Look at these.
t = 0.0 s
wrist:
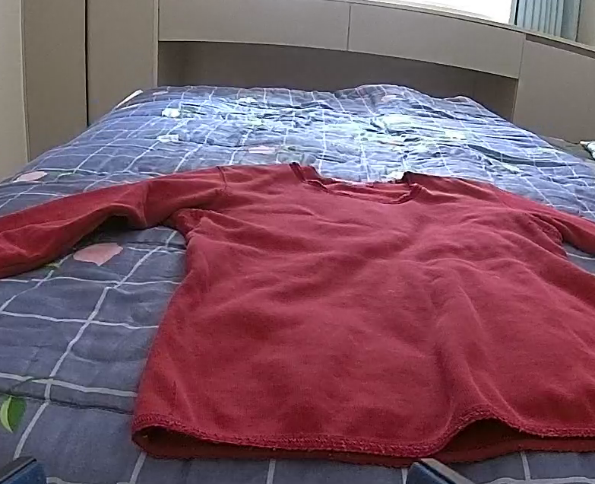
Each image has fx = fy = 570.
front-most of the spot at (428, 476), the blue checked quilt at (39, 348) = The spot at (428, 476)
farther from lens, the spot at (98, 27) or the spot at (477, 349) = The spot at (98, 27)
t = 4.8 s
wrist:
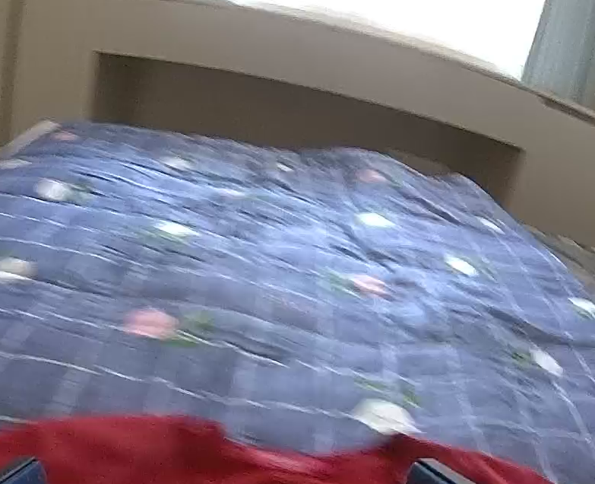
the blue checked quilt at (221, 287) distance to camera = 60.6 cm
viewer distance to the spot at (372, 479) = 38.0 cm
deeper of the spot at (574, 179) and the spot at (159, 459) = The spot at (574, 179)
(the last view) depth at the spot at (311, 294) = 64.7 cm
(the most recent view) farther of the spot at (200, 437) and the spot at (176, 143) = The spot at (176, 143)
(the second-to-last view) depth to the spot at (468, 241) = 56.3 cm
